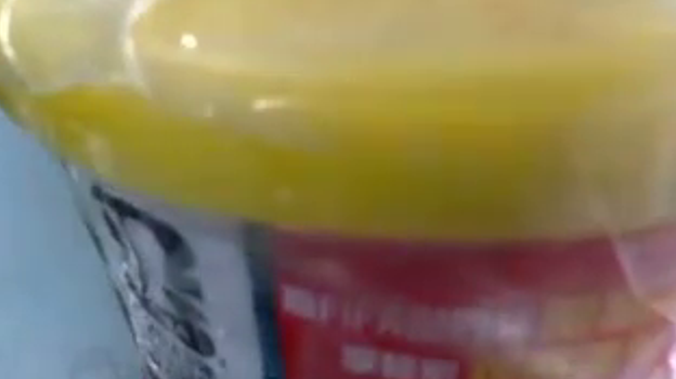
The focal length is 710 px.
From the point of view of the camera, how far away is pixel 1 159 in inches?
44.25

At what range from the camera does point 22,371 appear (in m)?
0.925

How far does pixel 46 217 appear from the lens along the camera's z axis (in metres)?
1.061

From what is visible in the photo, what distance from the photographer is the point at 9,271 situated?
1.011 m

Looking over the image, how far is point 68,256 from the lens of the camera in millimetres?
1025
